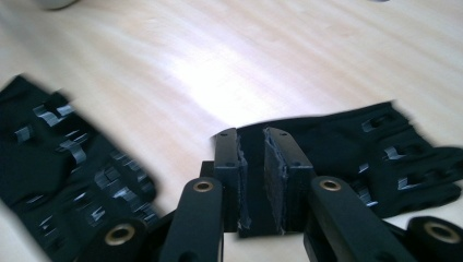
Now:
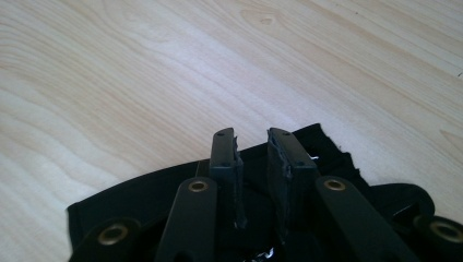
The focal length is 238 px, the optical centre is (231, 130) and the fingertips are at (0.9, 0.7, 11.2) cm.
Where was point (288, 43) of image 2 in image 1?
[363, 51]
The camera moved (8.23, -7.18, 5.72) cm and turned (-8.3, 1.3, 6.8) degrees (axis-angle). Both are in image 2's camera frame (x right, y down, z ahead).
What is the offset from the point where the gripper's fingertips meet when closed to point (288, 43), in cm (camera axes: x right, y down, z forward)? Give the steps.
Same point in image 1: (363, 51)
Lens distortion: small
Without the rotation = (363, 51) rotated by (8.3, -1.3, -6.8) degrees = (352, -4)
Disparity in x = 352 - 288 = 64 px
Pixels from centre = 352 - 231 = 121 px
Depth = (focal length · move right - pixels from centre · move ahead) / disparity = (238 · 8.23 - 121 · 5.72) / 64 = (1958.74 - 692.12) / 64 = 1266.62 / 64 = 19.8 cm
Right of the camera = (x - centre x) · depth / focal length = (288 - 231) · 19.8 / 238 = 4.7 cm
Down from the camera = (y - centre y) · depth / focal length = (43 - 130) · 19.8 / 238 = -7.2 cm
Offset = (right, down, depth) - fingertips = (4.7, -7.2, 19.8) - (0.9, 0.7, 11.2) = (3.8, -7.9, 8.6) cm
If I closed now, would that point be between the fingertips? no
